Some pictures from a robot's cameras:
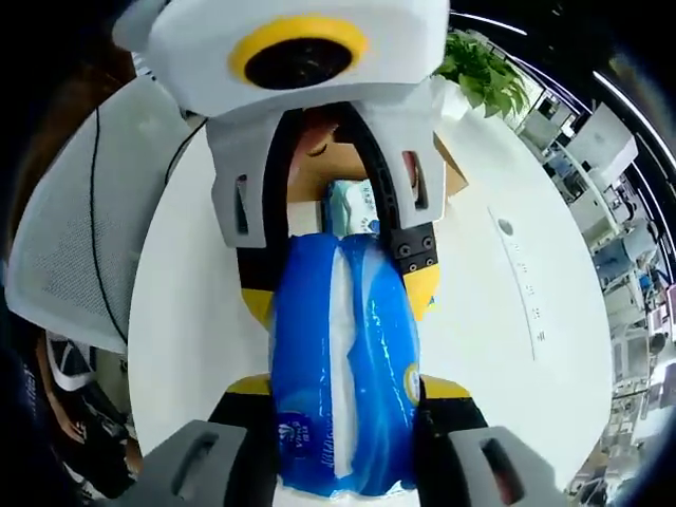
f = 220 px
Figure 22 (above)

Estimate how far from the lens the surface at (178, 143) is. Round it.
28 cm
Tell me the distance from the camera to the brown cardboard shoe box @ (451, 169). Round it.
24 cm
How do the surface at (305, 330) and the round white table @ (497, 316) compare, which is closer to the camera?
the surface at (305, 330)
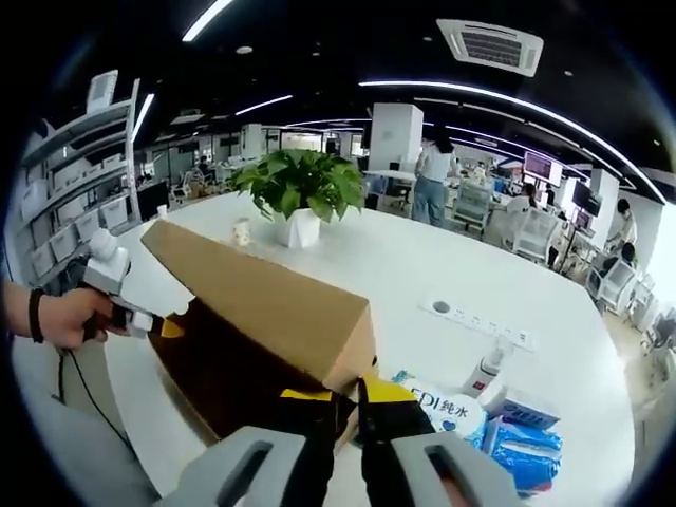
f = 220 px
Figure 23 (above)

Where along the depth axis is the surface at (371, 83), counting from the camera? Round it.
301 cm
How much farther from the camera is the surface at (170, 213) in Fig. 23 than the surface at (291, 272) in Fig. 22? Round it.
95 cm
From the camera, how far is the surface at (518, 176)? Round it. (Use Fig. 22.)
46 cm
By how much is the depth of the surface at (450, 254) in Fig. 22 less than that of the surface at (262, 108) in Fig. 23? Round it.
415 cm
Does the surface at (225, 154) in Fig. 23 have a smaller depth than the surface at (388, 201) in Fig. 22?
no
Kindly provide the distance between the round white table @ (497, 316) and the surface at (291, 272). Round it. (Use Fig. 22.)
29 cm
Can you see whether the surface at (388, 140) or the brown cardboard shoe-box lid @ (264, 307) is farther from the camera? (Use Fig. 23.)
the surface at (388, 140)
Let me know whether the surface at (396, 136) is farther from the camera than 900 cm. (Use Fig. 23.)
no
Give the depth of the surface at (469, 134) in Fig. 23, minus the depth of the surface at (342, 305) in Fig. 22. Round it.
466 cm
